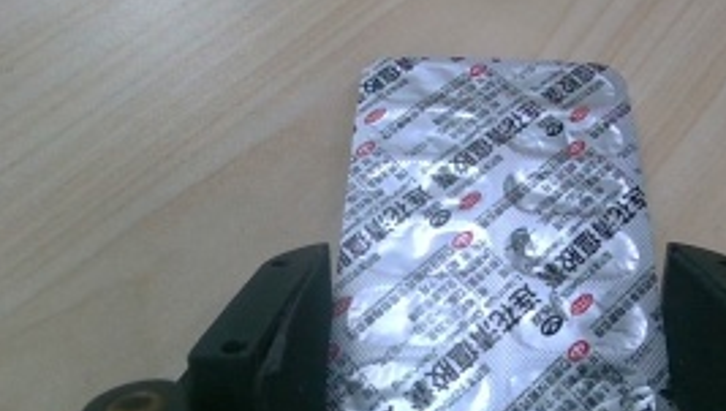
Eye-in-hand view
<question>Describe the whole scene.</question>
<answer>A silver foil blister pack printed with black Chinese characters and small red ovals sits over a pale wood-grain surface. Dark gripper jaws are visible on either side of it.</answer>
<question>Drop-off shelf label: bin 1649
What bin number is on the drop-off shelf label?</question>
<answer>The drop-off shelf label says bin 1649.</answer>
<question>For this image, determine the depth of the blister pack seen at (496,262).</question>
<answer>approximately 9.1cm</answer>
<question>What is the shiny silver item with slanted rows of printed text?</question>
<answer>A blister pack</answer>
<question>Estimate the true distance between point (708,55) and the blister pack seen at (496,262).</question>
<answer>approximately 8.8cm</answer>
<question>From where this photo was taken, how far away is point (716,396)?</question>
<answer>approximately 7.1cm</answer>
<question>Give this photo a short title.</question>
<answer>Foil medicine pack between gripper jaws</answer>
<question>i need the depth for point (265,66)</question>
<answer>approximately 14.7cm</answer>
